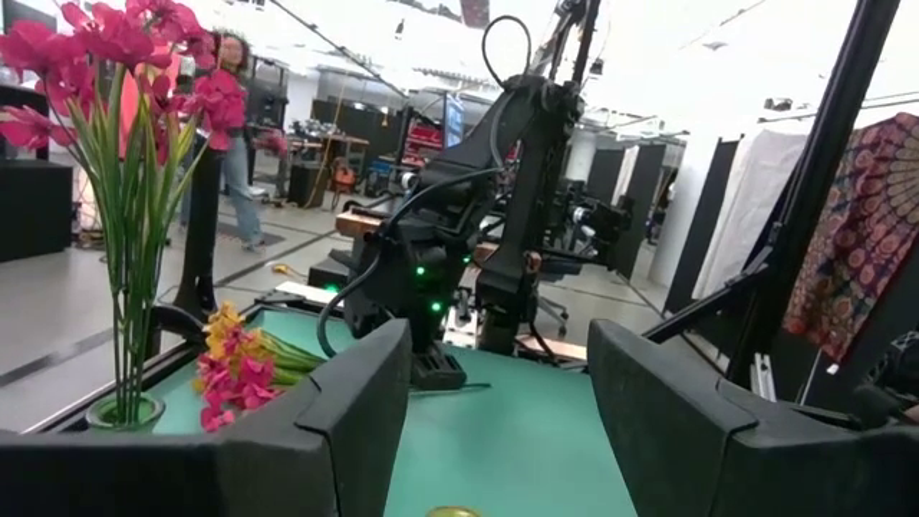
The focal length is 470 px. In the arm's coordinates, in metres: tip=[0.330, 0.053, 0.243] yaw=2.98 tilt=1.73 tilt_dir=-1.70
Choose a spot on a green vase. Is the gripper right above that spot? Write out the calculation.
Green vase: pixel (101, 414)
Where the gripper would land: below the image
Gap right in the image ≈ -0.199 m
Gap up in the image ≈ 0.140 m
Image right, in the arm's axes = (cos(yaw), sin(yaw)) = (cos(2.98), sin(2.98)) = (-0.987, 0.161)
Image up, in the arm's axes = (-sin(yaw), cos(yaw)) = (-0.161, -0.987)
Move = gap right × image right + gap up × image up = -0.199 × (-0.987, 0.161) + 0.140 × (-0.161, -0.987) = (0.174, -0.170) m
New position = tip + move = (0.330, 0.053) + (0.174, -0.170) = (0.504, -0.117) m
Length of the move = √(0.174² + (-0.170)²) = 0.243 m
Lined up (within 0.02 m)? 0.243 ≥ 0.02, so no
